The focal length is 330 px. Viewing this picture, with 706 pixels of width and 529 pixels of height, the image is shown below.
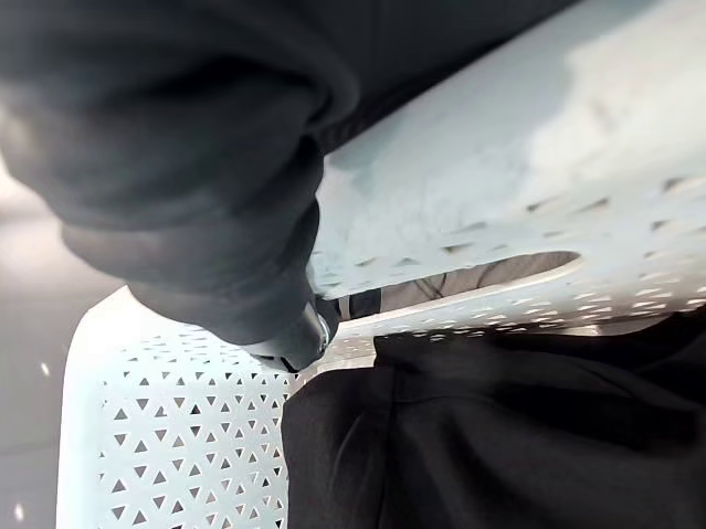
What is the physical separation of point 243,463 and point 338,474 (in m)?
0.078

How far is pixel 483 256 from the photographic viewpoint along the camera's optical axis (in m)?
0.089

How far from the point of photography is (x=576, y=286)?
0.121 metres

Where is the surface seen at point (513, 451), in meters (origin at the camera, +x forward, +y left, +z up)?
(0.149, -0.071, -0.083)

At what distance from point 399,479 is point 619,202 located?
0.480ft

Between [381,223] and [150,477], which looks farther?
[150,477]

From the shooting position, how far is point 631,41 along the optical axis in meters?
0.045

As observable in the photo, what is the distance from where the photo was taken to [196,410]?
194 mm

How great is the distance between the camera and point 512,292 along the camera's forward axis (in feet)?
0.434

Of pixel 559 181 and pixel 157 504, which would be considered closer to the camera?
pixel 559 181

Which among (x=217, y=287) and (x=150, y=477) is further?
(x=150, y=477)

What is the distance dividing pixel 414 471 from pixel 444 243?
12.5cm

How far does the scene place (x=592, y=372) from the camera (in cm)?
16.6

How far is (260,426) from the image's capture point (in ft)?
0.721

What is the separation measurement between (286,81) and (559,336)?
203 mm

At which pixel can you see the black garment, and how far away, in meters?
[497, 441], 0.154 meters

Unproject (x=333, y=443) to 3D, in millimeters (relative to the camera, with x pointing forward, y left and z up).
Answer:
(172, 10, -94)

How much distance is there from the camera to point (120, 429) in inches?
6.43
